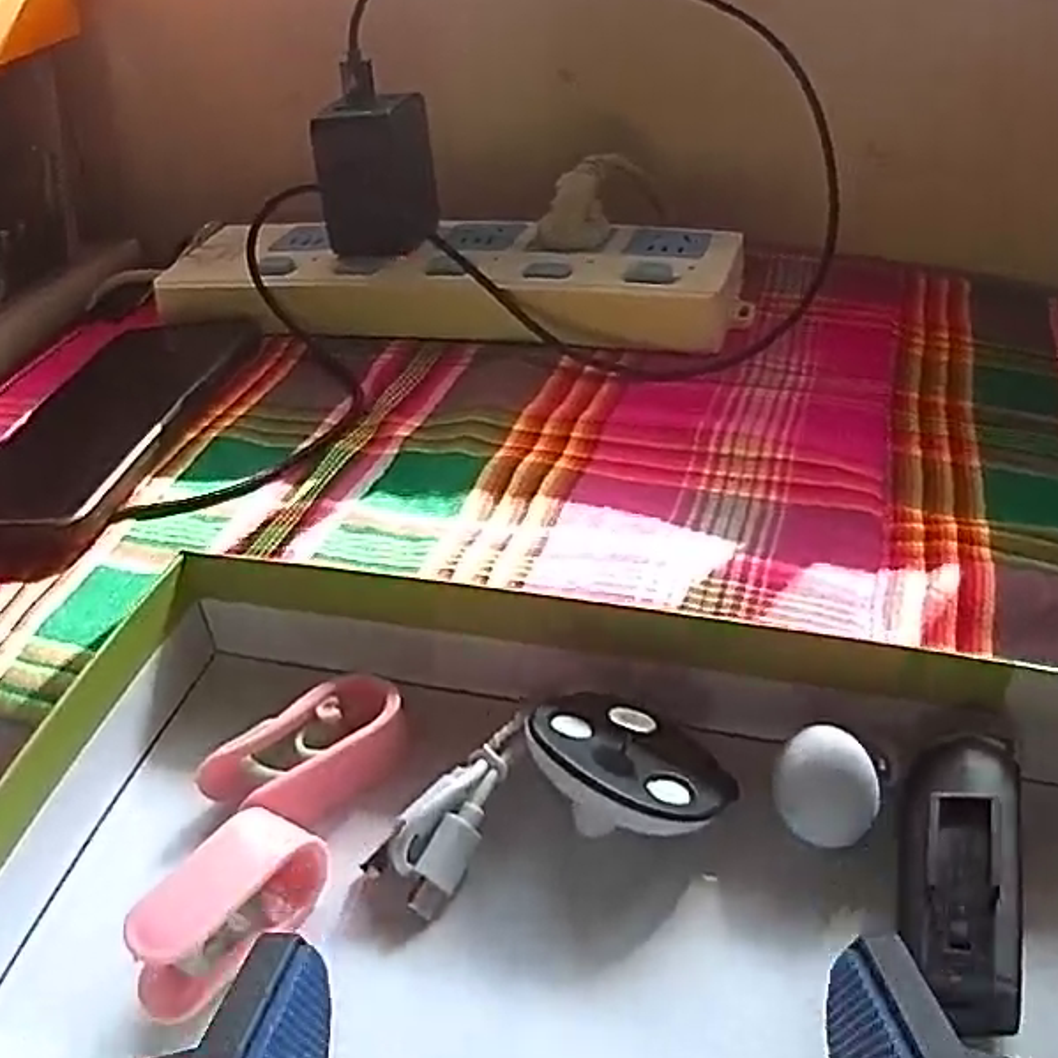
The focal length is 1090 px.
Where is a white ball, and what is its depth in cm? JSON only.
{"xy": [825, 779], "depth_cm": 21.8}
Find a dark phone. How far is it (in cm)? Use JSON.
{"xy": [50, 484], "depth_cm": 34.1}
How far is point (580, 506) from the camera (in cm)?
32.5
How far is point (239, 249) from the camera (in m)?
0.460
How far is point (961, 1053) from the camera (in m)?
0.090
